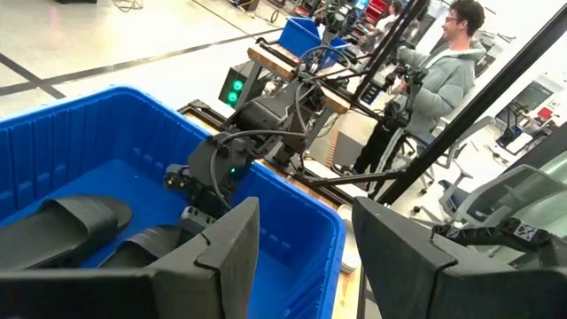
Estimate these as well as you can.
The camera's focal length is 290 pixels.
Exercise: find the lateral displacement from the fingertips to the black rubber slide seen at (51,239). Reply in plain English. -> The left-right offset of the black rubber slide seen at (51,239) with respect to the end effector is 33.5 centimeters left.
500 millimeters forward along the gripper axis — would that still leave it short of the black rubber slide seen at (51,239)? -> no
